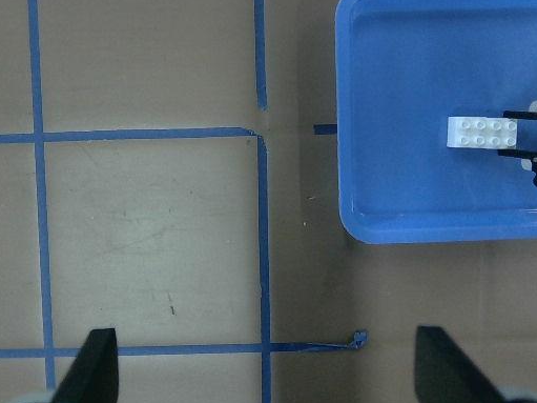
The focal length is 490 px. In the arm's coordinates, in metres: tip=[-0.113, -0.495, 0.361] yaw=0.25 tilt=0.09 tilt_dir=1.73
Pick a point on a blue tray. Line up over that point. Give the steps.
Blue tray: at (354, 114)
Where the gripper would land: (242, 203)
Gap right in the image ≈ 0.123 m
Gap up in the image ≈ 0.093 m
Image right, in the arm's axes = (cos(yaw), sin(yaw)) = (cos(0.25), sin(0.25)) = (0.969, 0.247)
Image up, in the arm's axes = (-sin(yaw), cos(yaw)) = (-0.247, 0.969)
Move = gap right × image right + gap up × image up = 0.123 × (0.969, 0.247) + 0.093 × (-0.247, 0.969) = (0.096, 0.120) m
Goal = tip + move = (-0.113, -0.495) + (0.096, 0.120) = (-0.017, -0.375) m
Length of the move = √(0.096² + 0.120²) = 0.154 m
Lined up already (within 0.02 m)? 0.154 ≥ 0.02, so no
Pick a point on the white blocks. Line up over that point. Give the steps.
White blocks: at (482, 132)
Where the gripper would land: (242, 203)
Gap right in the image ≈ 0.250 m
Gap up in the image ≈ 0.070 m
Image right, in the arm's axes = (cos(yaw), sin(yaw)) = (cos(0.25), sin(0.25)) = (0.969, 0.247)
Image up, in the arm's axes = (-sin(yaw), cos(yaw)) = (-0.247, 0.969)
Move = gap right × image right + gap up × image up = 0.250 × (0.969, 0.247) + 0.070 × (-0.247, 0.969) = (0.225, 0.130) m
Goal = tip + move = (-0.113, -0.495) + (0.225, 0.130) = (0.112, -0.365) m
Length of the move = √(0.225² + 0.130²) = 0.260 m
Lined up already (within 0.02 m)? 0.260 ≥ 0.02, so no
